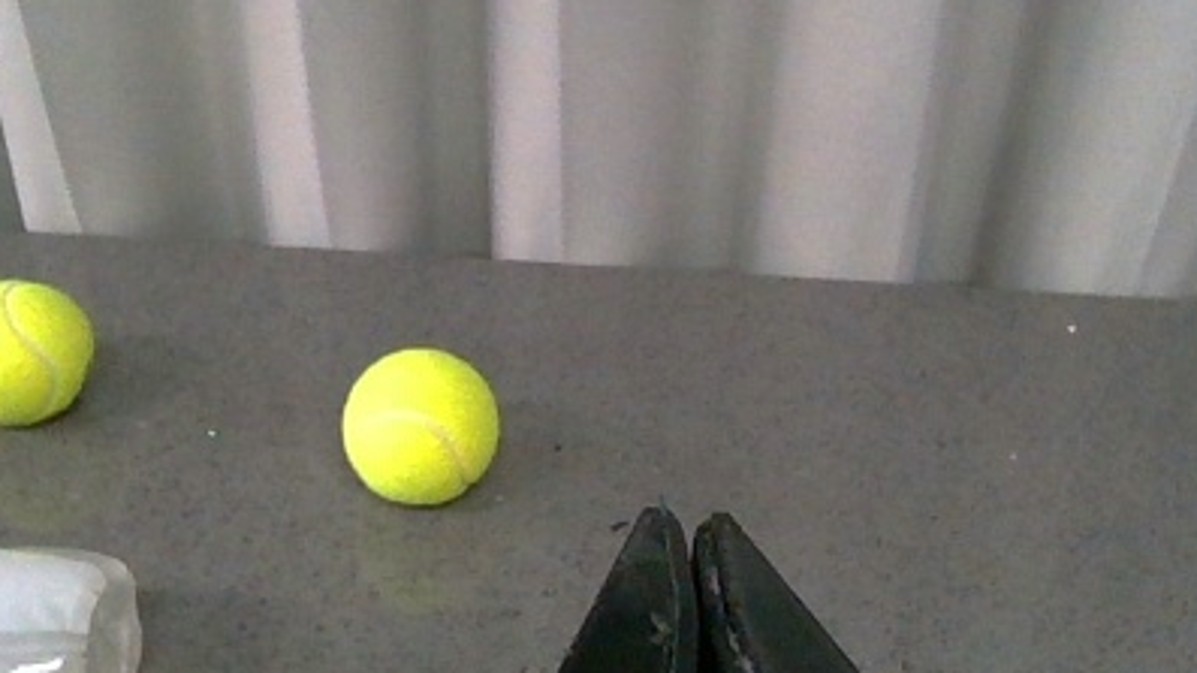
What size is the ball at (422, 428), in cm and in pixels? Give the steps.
Real span ≈ 6.7 cm
Endpoints: (342, 428), (499, 428)
Apparent span = 499 - 342 = 157 px
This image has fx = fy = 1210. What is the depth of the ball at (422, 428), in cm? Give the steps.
Depth = focal length × real span / apparent span = 1210 × 6.7 / 157 = 51.6 cm
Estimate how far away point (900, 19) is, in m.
0.64
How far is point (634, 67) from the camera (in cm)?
66.3
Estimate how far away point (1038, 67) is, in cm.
67.3
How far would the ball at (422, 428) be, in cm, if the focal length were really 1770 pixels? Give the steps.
Depth = focal length × real span / apparent span = 1770 × 6.7 / 157 = 75.5 cm
